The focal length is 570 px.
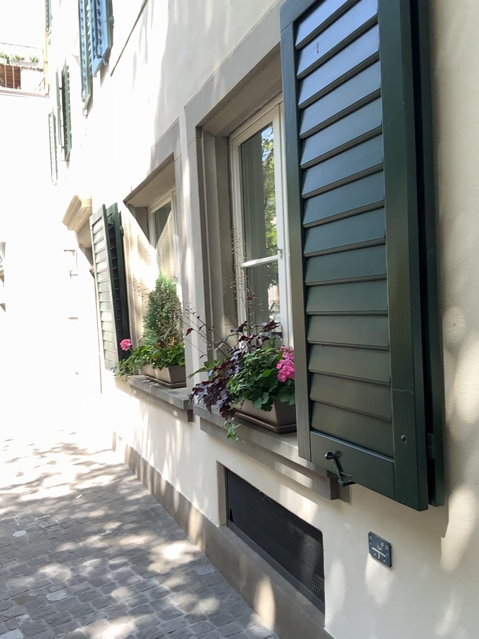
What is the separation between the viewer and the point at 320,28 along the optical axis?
1.73m

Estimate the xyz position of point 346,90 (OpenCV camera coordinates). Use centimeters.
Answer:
(30, -65, 162)

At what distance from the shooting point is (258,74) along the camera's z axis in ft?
8.17

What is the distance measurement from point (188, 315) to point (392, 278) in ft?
6.60

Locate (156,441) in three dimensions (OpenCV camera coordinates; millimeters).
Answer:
(-625, 920, 4306)

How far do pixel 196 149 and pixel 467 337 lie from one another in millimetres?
2171

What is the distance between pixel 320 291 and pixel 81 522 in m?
2.98

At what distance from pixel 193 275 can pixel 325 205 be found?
158 centimetres

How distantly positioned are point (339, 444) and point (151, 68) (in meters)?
3.16

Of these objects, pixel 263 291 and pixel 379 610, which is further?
pixel 263 291

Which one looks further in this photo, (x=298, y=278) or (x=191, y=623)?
(x=191, y=623)

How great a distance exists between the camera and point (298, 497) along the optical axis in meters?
2.23

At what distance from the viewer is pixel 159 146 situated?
12.2 ft

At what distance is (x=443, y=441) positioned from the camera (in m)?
1.46

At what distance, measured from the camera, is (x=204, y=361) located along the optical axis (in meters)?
2.86

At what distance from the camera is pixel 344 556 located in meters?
1.95

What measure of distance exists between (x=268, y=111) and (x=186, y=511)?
8.17ft

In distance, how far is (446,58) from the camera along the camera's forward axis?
4.63 ft

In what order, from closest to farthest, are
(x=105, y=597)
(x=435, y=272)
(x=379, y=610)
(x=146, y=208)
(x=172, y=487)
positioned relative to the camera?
(x=435, y=272)
(x=379, y=610)
(x=105, y=597)
(x=172, y=487)
(x=146, y=208)

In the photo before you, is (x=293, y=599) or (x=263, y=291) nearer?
(x=293, y=599)

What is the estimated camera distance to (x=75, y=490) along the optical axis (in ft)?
15.6

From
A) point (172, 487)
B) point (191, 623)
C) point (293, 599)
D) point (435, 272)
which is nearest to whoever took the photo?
point (435, 272)

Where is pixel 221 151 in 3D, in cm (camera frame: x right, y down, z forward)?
(-10, -92, 316)
